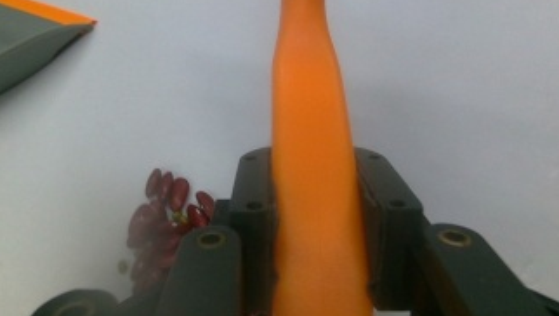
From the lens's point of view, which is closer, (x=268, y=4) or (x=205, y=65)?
(x=205, y=65)

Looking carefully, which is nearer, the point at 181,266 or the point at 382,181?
the point at 181,266

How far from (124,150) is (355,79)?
12.5 cm

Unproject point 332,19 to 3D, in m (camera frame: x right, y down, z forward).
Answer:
(0.032, -0.084, 0.229)

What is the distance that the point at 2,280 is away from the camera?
157 mm

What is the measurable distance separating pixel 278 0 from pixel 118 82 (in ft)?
0.37

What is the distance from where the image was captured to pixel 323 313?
0.07 meters

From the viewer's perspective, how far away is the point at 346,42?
0.22 m

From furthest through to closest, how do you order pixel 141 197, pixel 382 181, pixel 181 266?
1. pixel 141 197
2. pixel 382 181
3. pixel 181 266

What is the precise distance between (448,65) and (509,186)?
0.244 feet

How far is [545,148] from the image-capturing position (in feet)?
0.57

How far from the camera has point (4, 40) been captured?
9.25 inches

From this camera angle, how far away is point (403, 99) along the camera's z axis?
193 mm

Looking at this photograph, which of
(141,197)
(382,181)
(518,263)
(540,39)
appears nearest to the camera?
(382,181)

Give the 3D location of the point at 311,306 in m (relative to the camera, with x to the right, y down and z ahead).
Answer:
(0.006, 0.028, 0.072)

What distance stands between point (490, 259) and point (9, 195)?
0.20 m

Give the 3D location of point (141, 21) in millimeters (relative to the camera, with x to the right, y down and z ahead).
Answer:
(-89, -88, 241)

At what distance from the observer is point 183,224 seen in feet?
0.53

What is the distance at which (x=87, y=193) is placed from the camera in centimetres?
17.7

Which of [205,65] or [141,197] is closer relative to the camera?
[141,197]

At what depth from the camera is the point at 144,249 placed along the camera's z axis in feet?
0.52

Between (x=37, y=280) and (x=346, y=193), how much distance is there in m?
0.14

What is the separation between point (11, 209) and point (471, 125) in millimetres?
222
